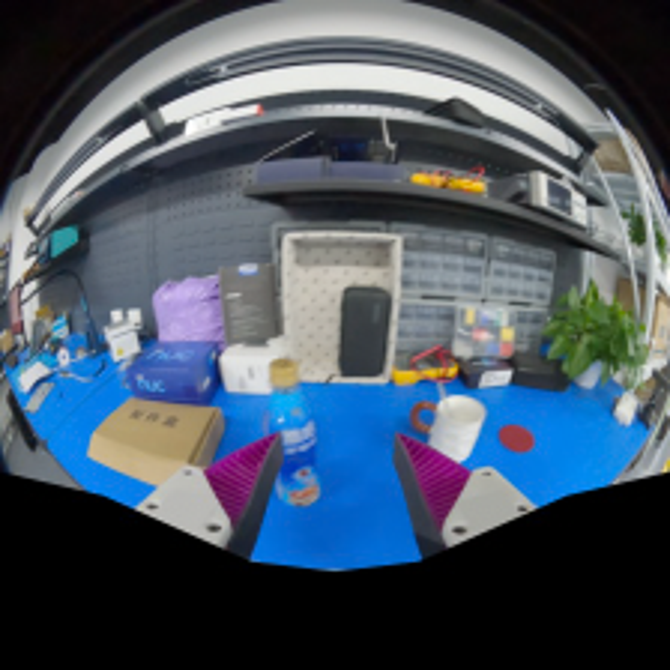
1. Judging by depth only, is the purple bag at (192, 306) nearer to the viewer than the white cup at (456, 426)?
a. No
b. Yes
a.
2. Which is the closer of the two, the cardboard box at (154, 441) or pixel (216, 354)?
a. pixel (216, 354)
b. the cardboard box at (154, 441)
b.
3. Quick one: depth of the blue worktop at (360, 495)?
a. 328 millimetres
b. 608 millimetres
a.
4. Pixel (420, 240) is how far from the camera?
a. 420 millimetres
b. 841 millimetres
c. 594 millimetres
c.
